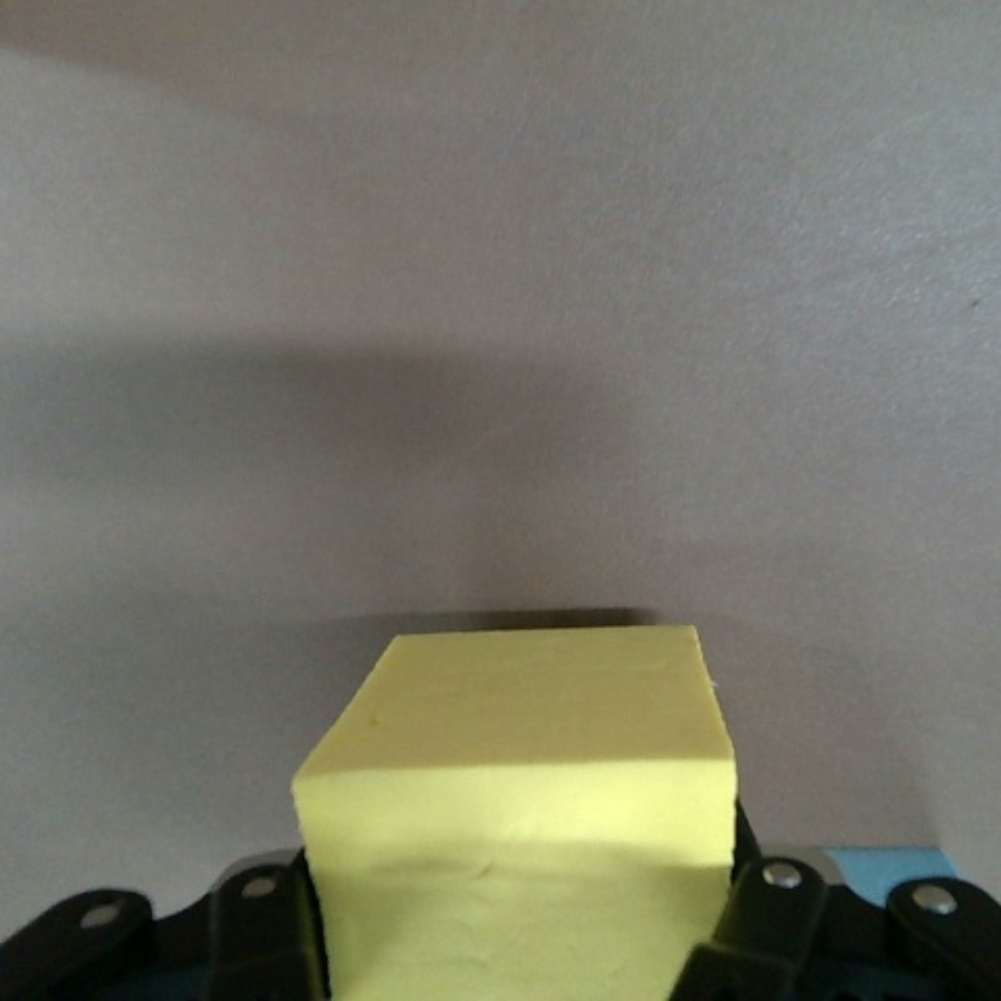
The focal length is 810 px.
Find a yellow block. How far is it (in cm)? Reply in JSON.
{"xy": [514, 803], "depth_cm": 10.8}
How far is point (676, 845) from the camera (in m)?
0.11
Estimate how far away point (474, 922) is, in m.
0.11
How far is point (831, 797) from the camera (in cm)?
19.2
